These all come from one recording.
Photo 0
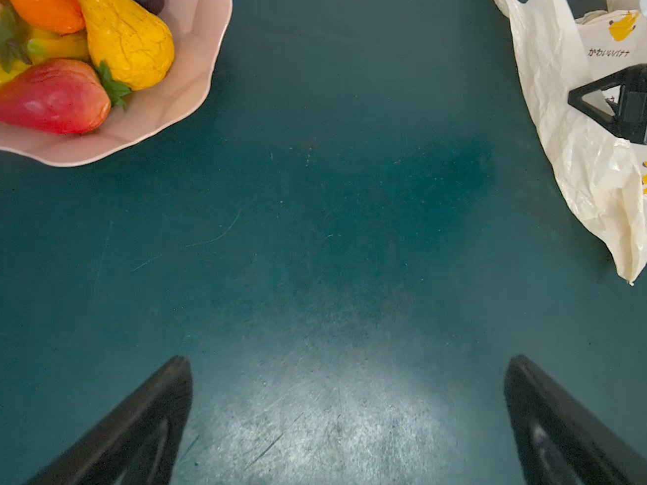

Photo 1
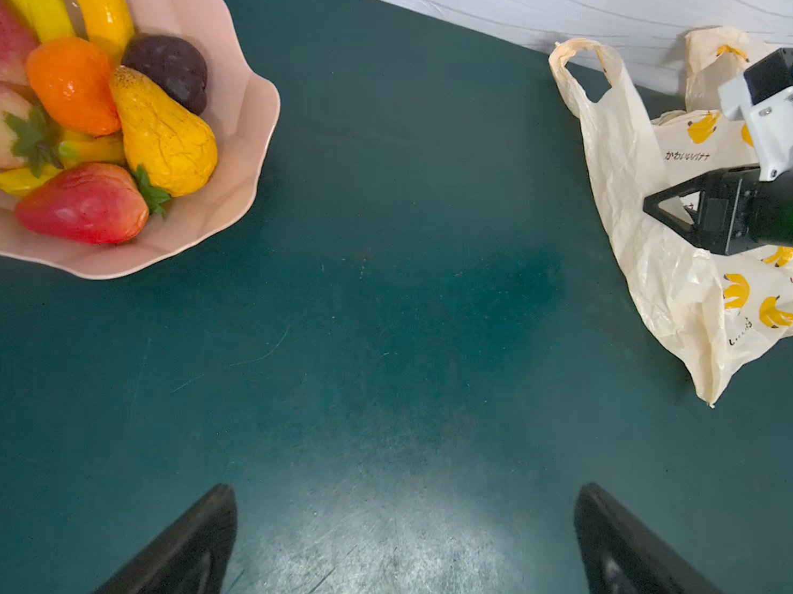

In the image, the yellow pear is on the left.
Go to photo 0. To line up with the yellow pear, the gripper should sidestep left.
